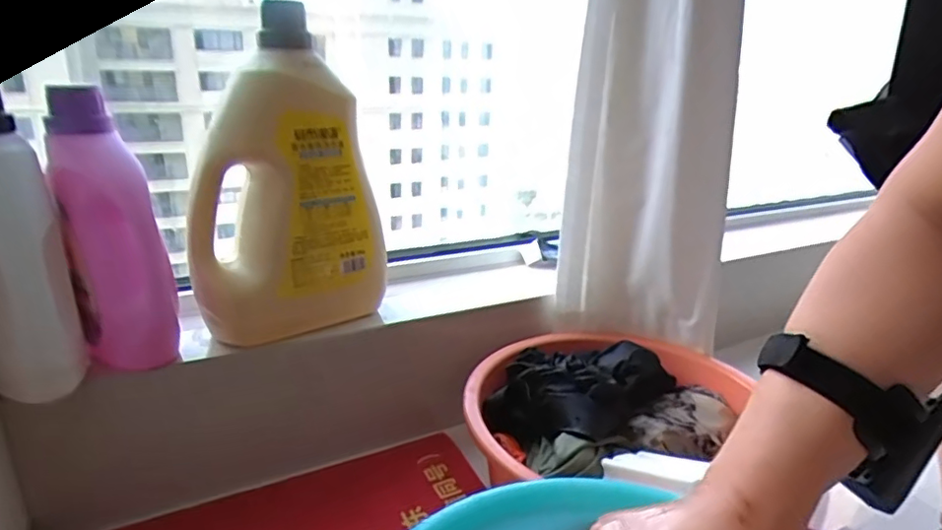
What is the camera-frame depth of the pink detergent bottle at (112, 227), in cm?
57.3
